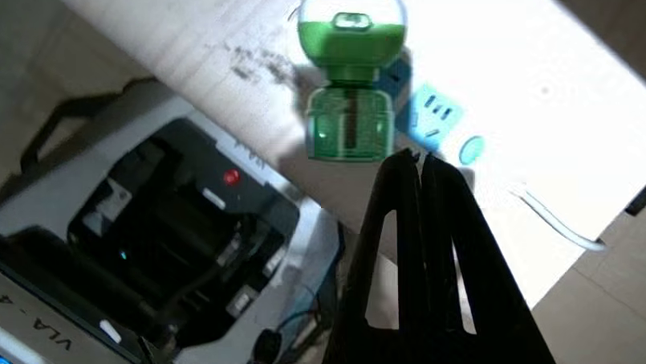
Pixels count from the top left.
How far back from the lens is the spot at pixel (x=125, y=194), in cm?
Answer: roughly 96.2 centimeters
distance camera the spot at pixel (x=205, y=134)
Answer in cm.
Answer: roughly 92.4 centimeters
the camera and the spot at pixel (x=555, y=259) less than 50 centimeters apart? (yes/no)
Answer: yes
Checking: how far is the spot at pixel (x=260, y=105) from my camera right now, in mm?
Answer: roughly 358 millimeters
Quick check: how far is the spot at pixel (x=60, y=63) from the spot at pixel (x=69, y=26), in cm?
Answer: roughly 7.9 centimeters
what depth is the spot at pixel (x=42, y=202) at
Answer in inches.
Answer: roughly 37.3 inches
